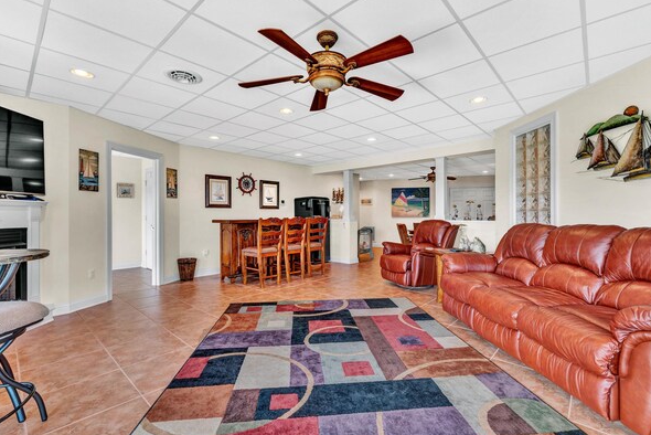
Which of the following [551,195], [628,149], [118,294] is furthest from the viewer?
[118,294]

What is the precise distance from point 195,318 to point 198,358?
102 centimetres

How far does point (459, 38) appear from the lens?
2.14 m

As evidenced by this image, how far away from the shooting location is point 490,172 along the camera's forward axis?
8.09 m

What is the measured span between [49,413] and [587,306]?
339cm

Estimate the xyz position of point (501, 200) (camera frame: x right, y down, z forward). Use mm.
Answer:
(2553, -246, 4259)

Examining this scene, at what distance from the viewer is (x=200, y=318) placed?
321cm

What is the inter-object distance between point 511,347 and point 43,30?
3960mm

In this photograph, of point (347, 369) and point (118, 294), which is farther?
point (118, 294)

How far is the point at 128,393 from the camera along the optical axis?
1853 mm

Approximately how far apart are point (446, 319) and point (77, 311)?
4.17m

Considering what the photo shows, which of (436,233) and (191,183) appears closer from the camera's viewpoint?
(436,233)

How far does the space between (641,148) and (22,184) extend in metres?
5.70

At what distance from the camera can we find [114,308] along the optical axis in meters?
3.65

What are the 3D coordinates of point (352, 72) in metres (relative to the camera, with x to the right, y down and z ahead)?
(0.25, -1.32, 2.73)

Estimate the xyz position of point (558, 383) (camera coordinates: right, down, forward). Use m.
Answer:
(1.39, 0.99, 1.73)

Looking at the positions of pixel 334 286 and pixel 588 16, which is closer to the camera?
pixel 588 16

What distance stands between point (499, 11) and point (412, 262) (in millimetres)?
3114

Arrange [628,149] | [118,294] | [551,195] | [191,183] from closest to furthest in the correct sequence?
1. [628,149]
2. [551,195]
3. [118,294]
4. [191,183]

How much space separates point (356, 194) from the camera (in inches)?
338

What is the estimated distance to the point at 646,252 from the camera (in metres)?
1.91

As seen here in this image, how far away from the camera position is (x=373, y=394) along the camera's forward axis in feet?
5.80

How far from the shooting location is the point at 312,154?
611 centimetres
